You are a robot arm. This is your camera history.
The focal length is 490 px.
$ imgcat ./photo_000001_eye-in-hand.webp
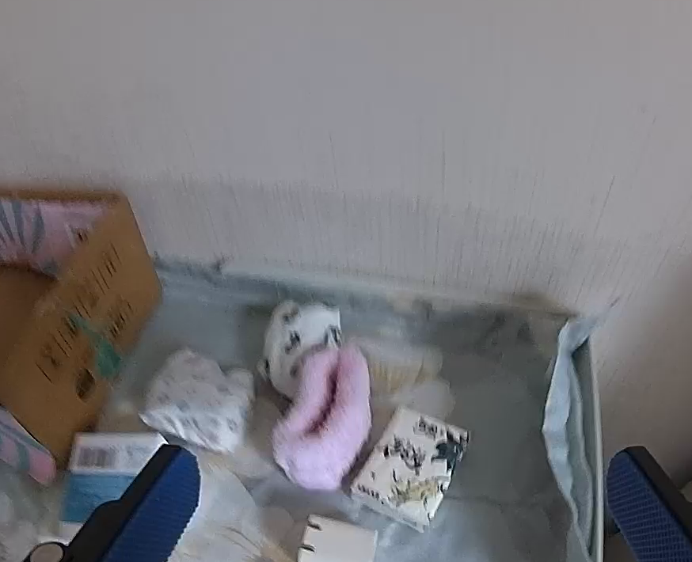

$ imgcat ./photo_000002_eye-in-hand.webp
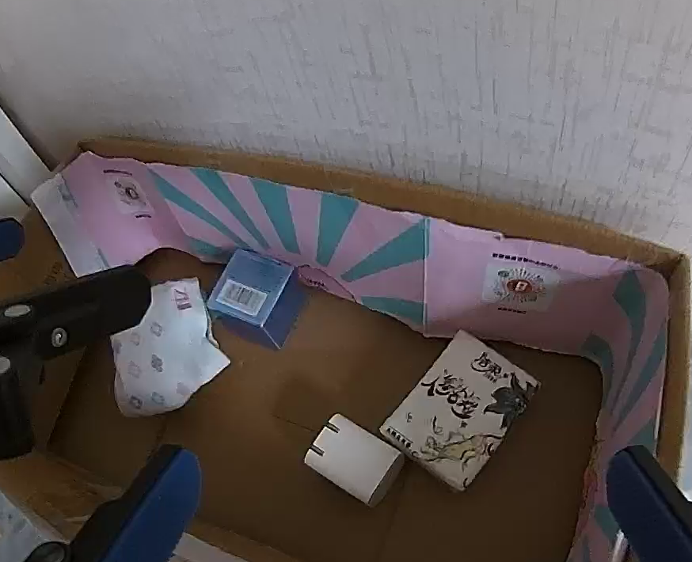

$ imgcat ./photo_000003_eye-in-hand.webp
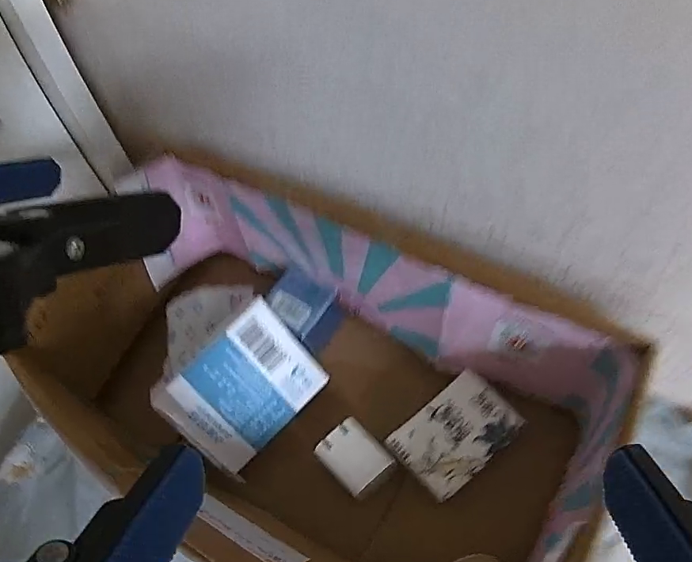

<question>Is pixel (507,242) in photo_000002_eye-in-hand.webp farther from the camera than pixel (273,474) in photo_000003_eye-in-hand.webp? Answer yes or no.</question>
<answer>No.</answer>
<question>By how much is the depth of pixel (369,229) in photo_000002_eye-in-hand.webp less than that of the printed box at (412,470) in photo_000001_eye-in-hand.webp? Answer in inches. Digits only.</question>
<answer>1.9</answer>
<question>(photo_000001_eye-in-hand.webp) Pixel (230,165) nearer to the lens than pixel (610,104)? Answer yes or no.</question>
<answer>No.</answer>
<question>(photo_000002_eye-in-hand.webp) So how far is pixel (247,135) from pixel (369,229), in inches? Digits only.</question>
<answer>2.9</answer>
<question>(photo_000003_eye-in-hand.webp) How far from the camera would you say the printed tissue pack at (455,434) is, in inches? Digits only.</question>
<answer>9.9</answer>
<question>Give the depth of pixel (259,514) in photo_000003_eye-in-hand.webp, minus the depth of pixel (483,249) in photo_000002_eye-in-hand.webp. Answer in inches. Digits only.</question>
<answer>2.9</answer>
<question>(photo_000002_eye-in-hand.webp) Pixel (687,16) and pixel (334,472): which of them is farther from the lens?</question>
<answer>pixel (334,472)</answer>
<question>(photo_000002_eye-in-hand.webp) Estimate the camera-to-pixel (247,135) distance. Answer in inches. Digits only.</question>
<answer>8.6</answer>
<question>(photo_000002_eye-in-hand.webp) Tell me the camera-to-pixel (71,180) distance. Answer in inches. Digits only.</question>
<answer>9.9</answer>
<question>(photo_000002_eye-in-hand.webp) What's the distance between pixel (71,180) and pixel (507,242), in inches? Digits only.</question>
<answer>9.5</answer>
